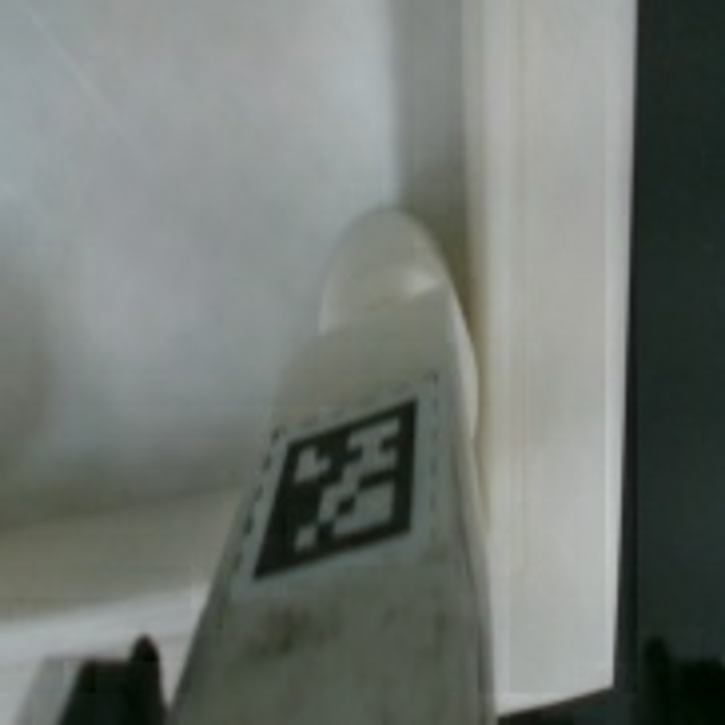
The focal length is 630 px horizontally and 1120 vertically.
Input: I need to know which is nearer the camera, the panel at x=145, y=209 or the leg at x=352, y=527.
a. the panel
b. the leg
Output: b. the leg
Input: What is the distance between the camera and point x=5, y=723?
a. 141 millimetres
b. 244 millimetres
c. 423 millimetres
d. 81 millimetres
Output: a. 141 millimetres
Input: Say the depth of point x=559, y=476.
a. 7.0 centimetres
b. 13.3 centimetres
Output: b. 13.3 centimetres
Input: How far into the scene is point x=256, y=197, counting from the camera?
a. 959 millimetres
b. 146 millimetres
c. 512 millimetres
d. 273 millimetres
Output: b. 146 millimetres
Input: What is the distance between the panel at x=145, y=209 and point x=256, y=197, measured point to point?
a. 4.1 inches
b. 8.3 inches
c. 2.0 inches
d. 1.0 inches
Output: d. 1.0 inches
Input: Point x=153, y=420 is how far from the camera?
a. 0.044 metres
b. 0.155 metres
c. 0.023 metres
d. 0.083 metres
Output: b. 0.155 metres
